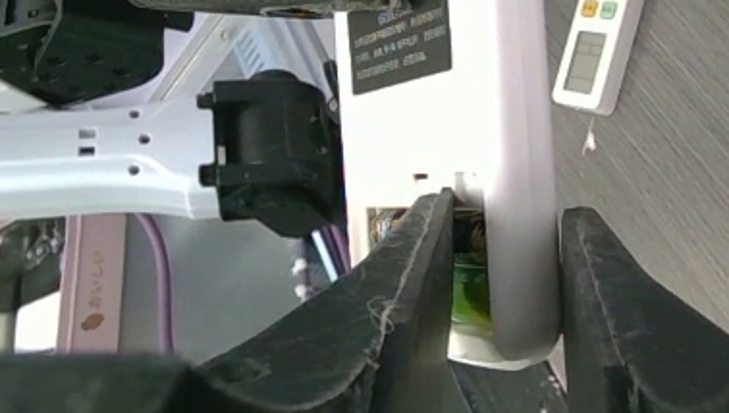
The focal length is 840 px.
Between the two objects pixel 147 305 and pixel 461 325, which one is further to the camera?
pixel 147 305

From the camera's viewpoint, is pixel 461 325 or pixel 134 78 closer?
pixel 461 325

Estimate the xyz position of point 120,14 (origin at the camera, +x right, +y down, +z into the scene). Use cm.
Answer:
(-8.7, -7.0, 31.9)

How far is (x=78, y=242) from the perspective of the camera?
841 mm

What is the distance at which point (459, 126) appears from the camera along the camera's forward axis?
13.9 cm

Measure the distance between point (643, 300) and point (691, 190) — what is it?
0.370 metres

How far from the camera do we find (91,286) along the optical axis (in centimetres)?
84.0

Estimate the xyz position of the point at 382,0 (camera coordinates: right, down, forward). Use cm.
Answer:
(0.3, -3.7, 14.9)

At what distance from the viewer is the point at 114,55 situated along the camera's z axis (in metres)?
0.333

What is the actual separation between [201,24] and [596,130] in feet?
1.593

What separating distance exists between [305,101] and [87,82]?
0.190m

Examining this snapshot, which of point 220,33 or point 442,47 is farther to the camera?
point 220,33

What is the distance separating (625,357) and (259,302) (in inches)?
25.10

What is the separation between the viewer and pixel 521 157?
0.435ft

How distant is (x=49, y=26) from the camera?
0.319 m

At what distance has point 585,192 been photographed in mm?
485

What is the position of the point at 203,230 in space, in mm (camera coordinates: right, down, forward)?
(-137, 19, 781)

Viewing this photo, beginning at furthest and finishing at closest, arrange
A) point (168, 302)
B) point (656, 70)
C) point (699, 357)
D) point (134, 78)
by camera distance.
point (168, 302) → point (656, 70) → point (134, 78) → point (699, 357)

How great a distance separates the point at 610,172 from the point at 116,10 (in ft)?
0.933

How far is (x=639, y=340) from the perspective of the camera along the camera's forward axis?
8.2 cm

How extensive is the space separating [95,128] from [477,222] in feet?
1.283

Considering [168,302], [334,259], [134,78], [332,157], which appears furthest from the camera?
[168,302]

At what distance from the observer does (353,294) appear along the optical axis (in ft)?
0.327
